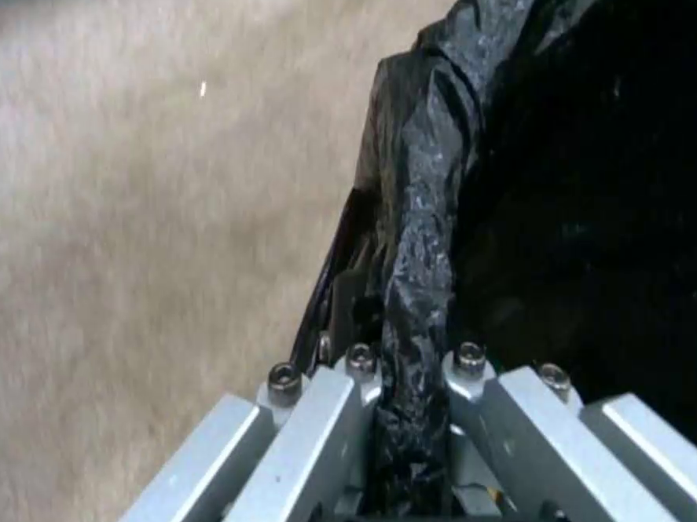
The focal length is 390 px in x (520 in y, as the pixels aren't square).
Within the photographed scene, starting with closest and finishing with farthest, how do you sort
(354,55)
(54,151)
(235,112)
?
(54,151), (235,112), (354,55)

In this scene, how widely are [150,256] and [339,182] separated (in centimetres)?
19.4

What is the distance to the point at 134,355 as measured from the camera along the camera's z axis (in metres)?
0.319

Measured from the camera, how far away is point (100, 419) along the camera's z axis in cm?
30.0

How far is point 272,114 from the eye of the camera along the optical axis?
1.379 feet

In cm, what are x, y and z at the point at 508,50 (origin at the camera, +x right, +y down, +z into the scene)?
(6.4, -6.3, 15.2)

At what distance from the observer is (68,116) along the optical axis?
0.355m

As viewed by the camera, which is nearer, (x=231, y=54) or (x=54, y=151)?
(x=54, y=151)

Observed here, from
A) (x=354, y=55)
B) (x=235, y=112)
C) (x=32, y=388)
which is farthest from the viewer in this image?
(x=354, y=55)

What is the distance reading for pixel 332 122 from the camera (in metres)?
0.442

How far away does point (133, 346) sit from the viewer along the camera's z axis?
0.321 m

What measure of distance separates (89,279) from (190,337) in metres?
0.090

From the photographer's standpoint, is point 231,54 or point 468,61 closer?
point 468,61

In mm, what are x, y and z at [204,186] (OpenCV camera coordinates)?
(-140, -55, 376)

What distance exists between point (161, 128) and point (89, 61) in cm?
8.4

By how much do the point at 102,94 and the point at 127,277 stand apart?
0.144m

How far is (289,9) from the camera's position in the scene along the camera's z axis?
0.467m

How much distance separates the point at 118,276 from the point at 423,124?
303mm

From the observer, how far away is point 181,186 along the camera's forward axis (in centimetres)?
37.0

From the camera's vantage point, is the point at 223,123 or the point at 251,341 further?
the point at 223,123

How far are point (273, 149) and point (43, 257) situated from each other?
8.44 inches

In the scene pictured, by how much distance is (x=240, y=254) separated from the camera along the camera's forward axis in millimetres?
369

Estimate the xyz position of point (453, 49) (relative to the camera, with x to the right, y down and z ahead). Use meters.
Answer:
(0.040, -0.061, 0.146)
